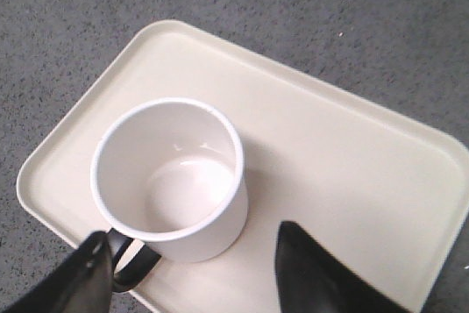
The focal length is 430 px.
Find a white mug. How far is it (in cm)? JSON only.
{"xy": [168, 186], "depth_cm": 34.8}
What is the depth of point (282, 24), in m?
0.403
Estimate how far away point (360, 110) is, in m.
0.341
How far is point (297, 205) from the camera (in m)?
0.320
